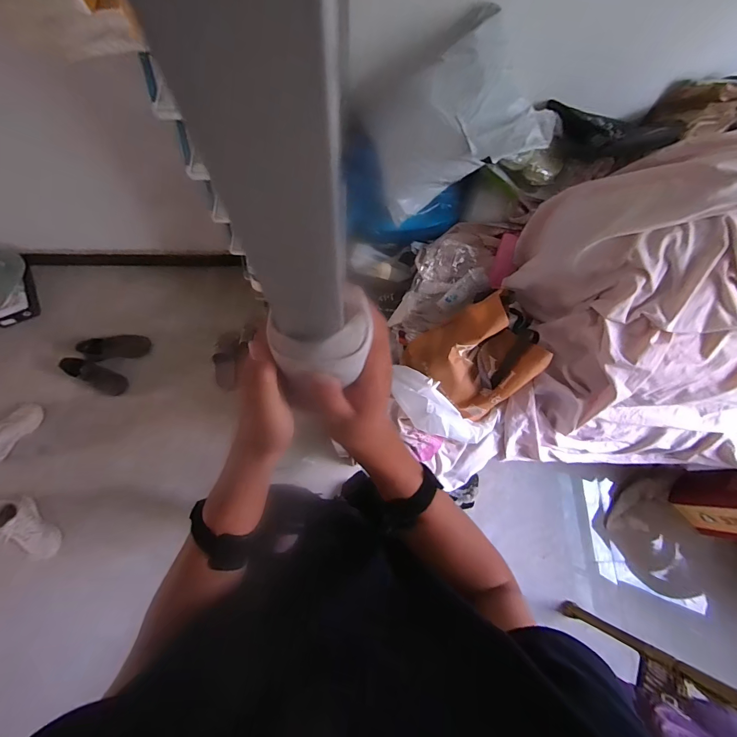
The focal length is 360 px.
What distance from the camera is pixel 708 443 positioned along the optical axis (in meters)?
1.059

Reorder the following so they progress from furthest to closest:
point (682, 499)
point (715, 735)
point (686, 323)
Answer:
point (682, 499), point (715, 735), point (686, 323)

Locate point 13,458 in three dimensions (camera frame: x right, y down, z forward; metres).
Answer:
(-1.404, 0.357, 1.425)

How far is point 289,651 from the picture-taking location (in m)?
0.322

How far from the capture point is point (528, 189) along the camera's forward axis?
943 mm

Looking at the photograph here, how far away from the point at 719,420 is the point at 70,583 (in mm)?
2186

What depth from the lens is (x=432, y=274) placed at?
1007mm

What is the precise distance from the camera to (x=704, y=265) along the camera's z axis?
28.27 inches

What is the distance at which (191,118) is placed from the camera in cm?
9.6

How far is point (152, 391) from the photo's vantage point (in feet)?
5.215

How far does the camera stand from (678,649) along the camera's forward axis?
1.346 meters

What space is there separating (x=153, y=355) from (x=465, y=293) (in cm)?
137.0

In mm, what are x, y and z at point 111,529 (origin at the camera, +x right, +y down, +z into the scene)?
(-1011, 634, 1418)

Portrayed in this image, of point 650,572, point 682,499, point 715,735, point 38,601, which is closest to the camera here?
point 715,735

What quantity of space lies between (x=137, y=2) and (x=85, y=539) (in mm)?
1829

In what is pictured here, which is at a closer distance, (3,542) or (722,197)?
(722,197)

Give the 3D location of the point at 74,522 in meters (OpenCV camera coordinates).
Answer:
(-1.137, 0.596, 1.391)

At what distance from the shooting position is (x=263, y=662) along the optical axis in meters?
0.315

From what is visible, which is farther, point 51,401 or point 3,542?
point 51,401

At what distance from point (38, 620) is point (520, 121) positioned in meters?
2.111

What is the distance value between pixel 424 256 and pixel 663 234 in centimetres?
52.5

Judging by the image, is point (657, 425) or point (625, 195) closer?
point (625, 195)

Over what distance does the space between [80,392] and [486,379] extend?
1667 millimetres
